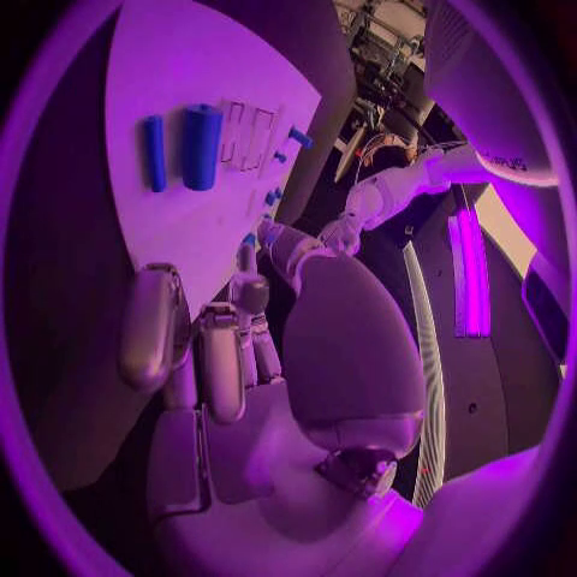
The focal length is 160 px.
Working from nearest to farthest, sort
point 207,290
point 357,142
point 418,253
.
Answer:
point 207,290 < point 357,142 < point 418,253

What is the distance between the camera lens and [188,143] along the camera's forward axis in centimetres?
9.9

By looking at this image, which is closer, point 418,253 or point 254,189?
point 254,189

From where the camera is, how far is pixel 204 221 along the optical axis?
204 millimetres

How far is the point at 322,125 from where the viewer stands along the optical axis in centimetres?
37.8

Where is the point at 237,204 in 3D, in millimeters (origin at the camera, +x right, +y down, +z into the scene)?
(-80, -114, 257)

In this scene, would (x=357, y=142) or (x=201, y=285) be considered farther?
(x=357, y=142)

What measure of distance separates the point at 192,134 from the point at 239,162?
0.306 ft

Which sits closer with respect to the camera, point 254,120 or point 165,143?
point 165,143

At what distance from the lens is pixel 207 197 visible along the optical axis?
182 mm

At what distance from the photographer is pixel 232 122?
13.1 cm

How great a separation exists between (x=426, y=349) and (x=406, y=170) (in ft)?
6.322

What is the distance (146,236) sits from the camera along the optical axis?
0.403 ft

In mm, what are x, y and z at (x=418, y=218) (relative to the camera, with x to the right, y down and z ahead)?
(2225, -921, 2035)

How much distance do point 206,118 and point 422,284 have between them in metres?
2.751

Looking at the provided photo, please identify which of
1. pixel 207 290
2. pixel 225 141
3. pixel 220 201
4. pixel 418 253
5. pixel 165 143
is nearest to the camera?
pixel 165 143

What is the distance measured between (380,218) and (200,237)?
459mm

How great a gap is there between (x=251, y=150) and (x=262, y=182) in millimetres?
104

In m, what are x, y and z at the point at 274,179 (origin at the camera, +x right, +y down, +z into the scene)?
(-0.020, -0.186, 0.318)

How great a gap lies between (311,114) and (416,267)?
8.970 ft

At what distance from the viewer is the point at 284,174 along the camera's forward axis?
355 millimetres

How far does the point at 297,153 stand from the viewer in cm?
35.3

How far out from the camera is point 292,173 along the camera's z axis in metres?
0.413
